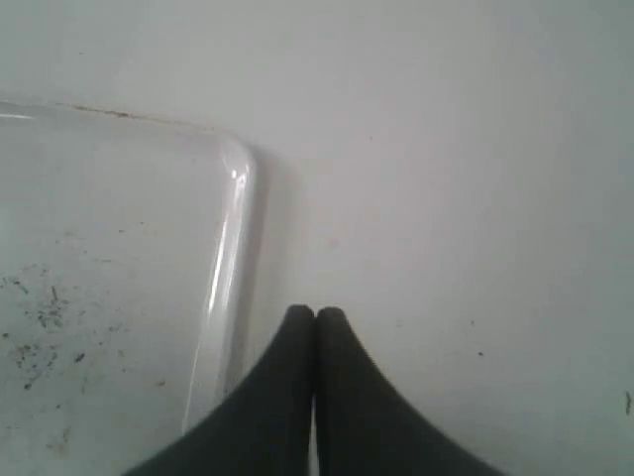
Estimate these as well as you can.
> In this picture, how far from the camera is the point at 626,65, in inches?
~15.5 in
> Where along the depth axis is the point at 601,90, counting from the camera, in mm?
~382 mm
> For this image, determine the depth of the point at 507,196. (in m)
~0.340 m
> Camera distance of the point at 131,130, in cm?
~30.6 cm
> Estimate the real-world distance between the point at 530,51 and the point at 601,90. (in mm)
~63 mm
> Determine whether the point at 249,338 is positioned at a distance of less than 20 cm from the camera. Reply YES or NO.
NO
